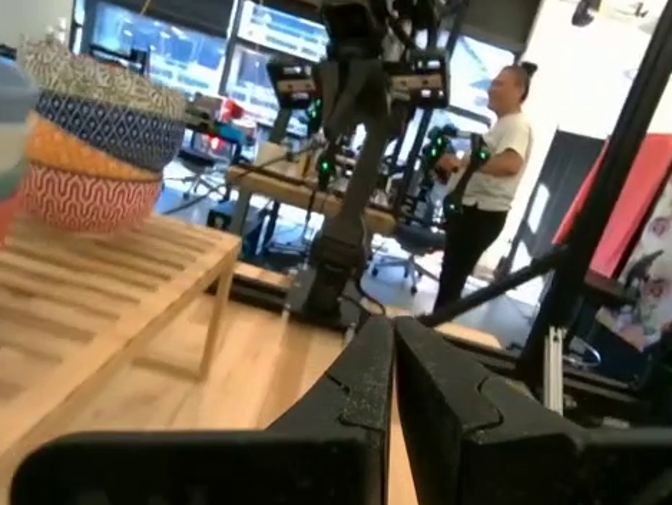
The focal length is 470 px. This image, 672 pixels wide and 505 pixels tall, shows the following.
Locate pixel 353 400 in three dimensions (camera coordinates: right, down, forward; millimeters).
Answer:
(2, 21, 65)

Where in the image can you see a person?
(496, 152)

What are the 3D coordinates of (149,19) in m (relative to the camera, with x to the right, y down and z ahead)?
(-1.829, -2.287, 4.594)

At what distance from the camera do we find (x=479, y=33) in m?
4.84

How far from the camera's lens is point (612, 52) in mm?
4054

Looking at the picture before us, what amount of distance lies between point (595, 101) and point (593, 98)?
0.03 metres

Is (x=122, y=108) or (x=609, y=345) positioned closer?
(x=122, y=108)

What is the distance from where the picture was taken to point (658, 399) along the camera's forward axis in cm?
79.3

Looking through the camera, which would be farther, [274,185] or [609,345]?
[609,345]

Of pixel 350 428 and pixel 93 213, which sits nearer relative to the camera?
pixel 350 428

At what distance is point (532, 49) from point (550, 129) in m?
0.84

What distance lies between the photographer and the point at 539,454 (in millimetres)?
41

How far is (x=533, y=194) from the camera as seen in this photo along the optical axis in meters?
4.55

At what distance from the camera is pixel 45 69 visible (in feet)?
1.04

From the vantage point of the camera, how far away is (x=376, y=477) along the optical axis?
3.8 cm

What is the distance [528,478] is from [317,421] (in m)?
0.03

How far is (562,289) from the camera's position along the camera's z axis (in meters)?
0.74

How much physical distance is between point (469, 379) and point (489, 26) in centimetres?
550.2
